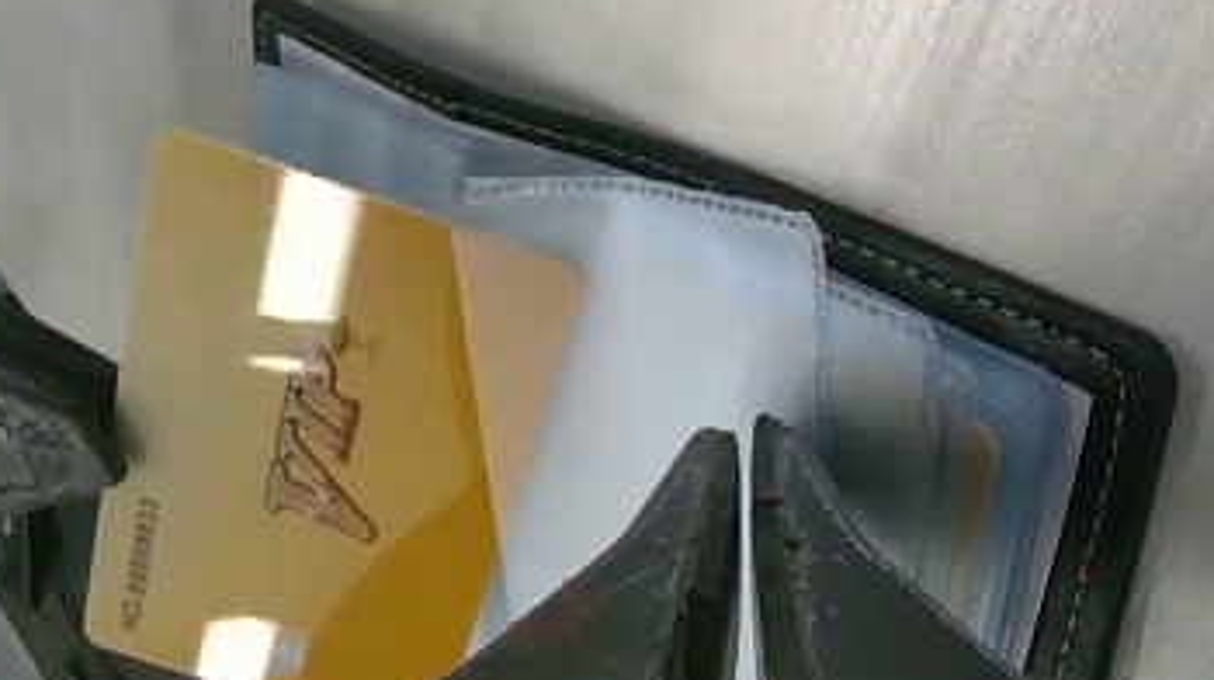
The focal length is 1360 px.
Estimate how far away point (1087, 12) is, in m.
0.122
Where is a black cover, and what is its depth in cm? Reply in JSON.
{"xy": [1080, 345], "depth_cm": 12.9}
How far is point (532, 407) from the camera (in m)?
0.168
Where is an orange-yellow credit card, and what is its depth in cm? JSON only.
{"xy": [341, 362], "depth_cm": 17.0}
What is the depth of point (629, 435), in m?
0.163
